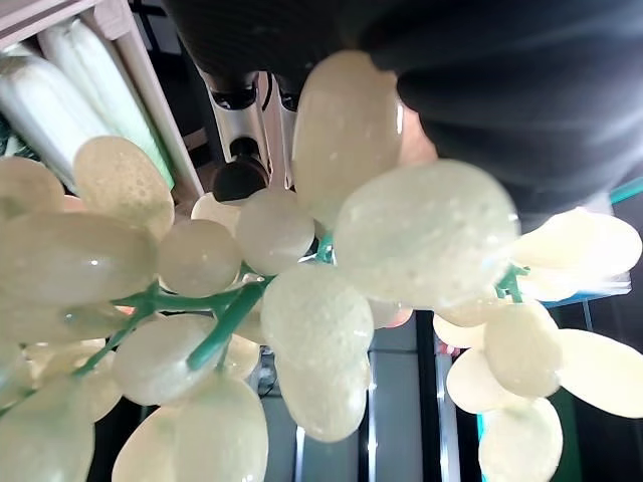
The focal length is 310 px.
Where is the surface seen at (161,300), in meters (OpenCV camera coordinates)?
(-0.045, 0.011, 0.086)

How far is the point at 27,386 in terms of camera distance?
0.275 ft

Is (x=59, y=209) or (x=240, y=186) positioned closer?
(x=59, y=209)

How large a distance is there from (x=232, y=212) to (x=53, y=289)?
50mm

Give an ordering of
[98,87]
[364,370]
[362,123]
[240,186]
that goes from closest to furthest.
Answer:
[362,123] → [364,370] → [240,186] → [98,87]

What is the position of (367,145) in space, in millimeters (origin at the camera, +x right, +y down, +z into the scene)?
(8, -24, 65)

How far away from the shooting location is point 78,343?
8.7 centimetres

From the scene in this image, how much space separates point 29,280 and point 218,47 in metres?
0.067

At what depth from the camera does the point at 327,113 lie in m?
0.064

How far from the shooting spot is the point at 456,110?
0.056 metres

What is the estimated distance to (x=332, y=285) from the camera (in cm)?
7.8

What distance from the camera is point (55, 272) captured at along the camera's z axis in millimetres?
71

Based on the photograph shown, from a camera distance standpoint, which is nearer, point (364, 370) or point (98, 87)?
point (364, 370)

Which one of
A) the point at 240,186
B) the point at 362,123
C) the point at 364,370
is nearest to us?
the point at 362,123

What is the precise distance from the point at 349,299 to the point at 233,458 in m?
0.048

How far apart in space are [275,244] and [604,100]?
0.070 m

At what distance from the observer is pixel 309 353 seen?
0.073 metres

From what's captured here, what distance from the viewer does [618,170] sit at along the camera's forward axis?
2.36 inches

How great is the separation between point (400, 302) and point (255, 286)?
0.134 ft

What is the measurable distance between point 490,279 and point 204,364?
0.244 ft

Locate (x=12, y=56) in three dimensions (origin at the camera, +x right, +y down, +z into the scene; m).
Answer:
(-0.321, -0.210, 0.314)

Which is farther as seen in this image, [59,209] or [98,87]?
[98,87]

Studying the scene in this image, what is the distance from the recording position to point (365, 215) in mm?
70
